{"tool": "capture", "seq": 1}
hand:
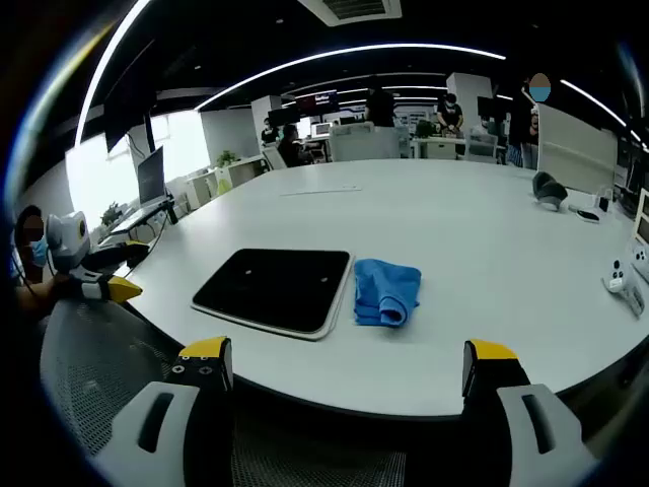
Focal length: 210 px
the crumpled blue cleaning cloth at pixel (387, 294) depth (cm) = 21
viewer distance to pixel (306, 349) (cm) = 20
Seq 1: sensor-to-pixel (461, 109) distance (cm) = 321
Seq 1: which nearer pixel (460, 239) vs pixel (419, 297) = pixel (419, 297)
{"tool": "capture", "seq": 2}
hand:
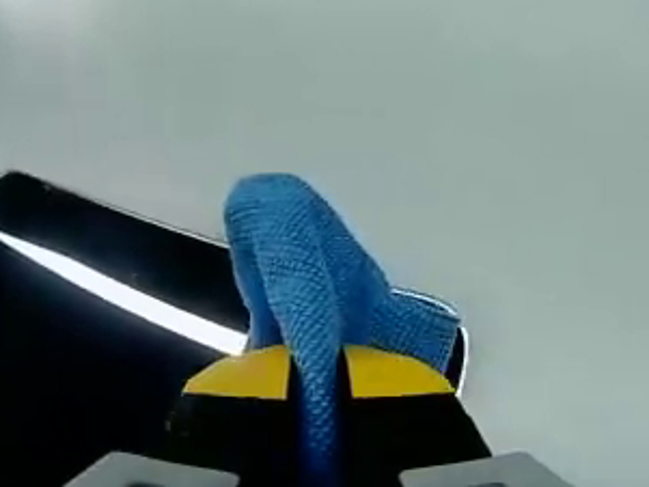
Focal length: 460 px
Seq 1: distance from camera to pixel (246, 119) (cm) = 537
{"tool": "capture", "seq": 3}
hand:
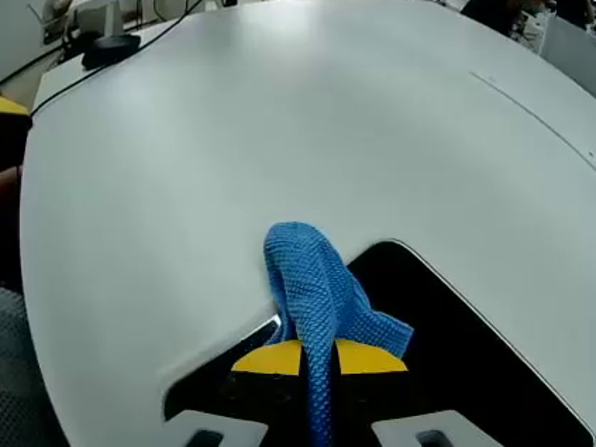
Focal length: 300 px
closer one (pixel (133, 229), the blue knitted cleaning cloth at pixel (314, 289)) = blue knitted cleaning cloth at pixel (314, 289)
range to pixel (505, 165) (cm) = 23
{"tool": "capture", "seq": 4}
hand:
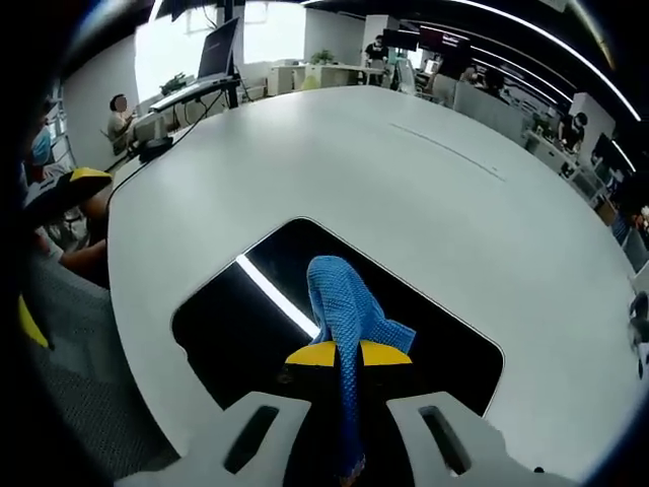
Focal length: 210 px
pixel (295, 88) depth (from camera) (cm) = 352
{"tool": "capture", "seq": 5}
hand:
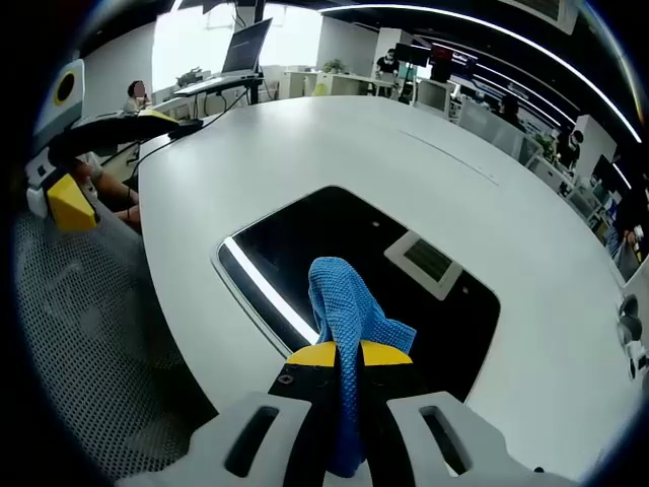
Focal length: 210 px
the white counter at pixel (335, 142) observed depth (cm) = 36
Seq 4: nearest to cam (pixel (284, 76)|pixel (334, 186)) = pixel (334, 186)
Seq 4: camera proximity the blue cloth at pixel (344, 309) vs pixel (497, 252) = blue cloth at pixel (344, 309)
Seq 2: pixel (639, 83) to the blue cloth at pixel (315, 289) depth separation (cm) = 7
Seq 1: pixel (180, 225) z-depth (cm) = 70
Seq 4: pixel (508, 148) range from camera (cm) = 50
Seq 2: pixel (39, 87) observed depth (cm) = 23
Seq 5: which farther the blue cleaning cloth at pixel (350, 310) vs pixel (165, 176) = pixel (165, 176)
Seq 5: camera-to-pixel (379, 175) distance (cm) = 29
